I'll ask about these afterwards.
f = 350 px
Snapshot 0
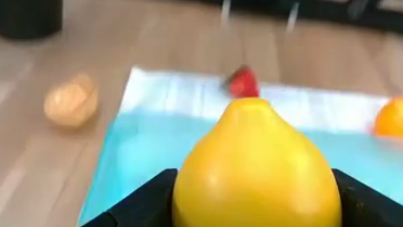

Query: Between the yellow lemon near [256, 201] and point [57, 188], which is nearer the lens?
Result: The yellow lemon near [256, 201].
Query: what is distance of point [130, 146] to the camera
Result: 25.2 centimetres.
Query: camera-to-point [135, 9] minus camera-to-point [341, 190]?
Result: 45.1 centimetres.
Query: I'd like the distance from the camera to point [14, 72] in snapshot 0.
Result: 38.6 centimetres.
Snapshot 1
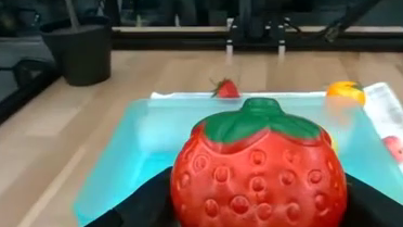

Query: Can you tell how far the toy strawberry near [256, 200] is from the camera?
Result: 6.7 centimetres.
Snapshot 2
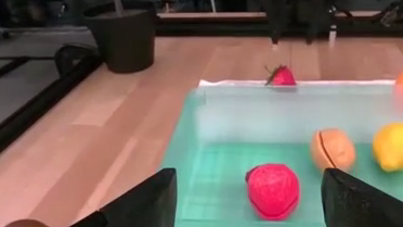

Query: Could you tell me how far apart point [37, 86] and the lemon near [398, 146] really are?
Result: 255.5 centimetres.
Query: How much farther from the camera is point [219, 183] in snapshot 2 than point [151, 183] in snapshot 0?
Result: 24.9 centimetres.
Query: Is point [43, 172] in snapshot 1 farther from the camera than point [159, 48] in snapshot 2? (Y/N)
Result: N.
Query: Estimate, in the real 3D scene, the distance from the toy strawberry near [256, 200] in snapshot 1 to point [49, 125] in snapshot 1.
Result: 50.5 centimetres.
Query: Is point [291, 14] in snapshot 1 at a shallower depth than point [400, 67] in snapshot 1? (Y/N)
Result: N.
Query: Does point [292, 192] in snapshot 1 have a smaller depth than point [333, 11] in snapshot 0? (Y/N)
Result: Y.
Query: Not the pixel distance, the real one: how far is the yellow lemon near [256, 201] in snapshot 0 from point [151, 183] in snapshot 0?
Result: 3.5 centimetres.
